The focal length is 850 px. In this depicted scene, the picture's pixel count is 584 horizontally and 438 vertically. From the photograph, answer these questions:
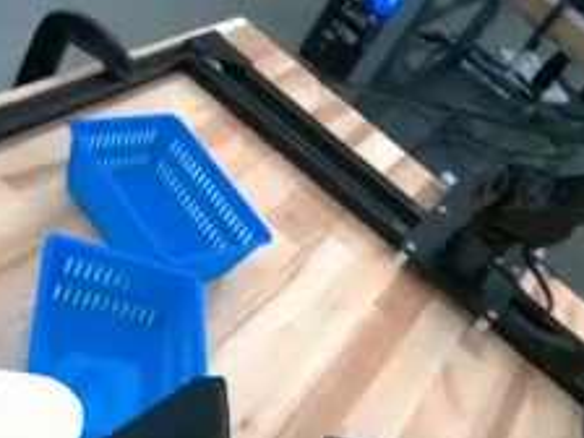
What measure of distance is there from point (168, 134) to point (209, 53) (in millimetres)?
227

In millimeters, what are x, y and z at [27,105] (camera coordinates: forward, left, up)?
(737, 225, 96)

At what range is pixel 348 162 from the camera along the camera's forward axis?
93.7cm

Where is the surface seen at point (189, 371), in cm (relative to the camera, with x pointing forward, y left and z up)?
(57.8, 7.0, -10.5)

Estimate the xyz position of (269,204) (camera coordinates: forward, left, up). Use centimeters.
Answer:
(83.3, 2.1, 1.3)

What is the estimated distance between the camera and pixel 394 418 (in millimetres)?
704

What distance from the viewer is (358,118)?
41.19 inches

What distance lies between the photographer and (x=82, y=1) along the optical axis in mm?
2516

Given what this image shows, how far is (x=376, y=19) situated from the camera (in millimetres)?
2805

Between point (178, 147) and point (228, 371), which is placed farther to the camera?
point (178, 147)

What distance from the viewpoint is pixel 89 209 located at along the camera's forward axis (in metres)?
0.69

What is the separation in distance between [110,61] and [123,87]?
0.091 feet

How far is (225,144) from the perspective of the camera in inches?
34.12

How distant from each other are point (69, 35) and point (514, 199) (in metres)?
0.45

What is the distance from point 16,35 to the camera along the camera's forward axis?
2235 millimetres

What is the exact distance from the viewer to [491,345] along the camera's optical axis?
85.9cm

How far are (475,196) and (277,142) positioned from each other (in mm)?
217

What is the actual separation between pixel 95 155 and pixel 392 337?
1.024ft

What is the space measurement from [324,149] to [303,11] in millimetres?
2468
